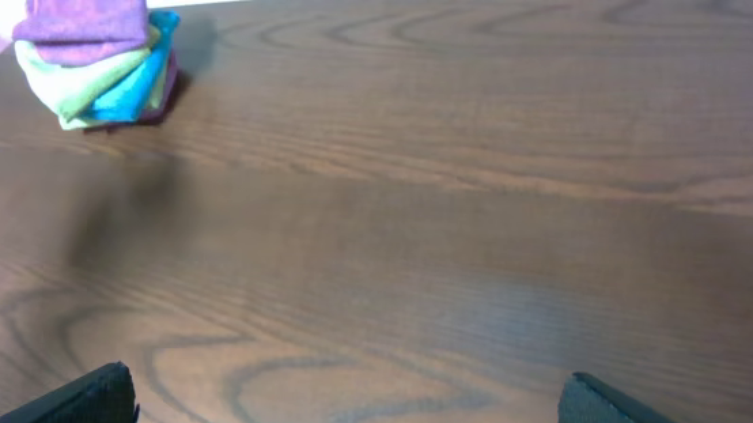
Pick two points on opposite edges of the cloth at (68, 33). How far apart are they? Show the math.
True size: about 15.1 cm
Opposite edges: (12, 33), (146, 33)
Size in the image = 146 - 12 = 134 px
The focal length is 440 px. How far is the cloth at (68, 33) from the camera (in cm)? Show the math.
Depth = focal length * true size / size in the image = 440 * 15.1 / 134 = 49.6 cm
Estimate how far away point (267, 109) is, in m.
0.540
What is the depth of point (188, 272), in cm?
43.1
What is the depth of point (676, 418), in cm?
26.9
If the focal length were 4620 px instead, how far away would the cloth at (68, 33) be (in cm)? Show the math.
Depth = focal length * true size / size in the image = 4620 * 15.1 / 134 = 520.6 cm
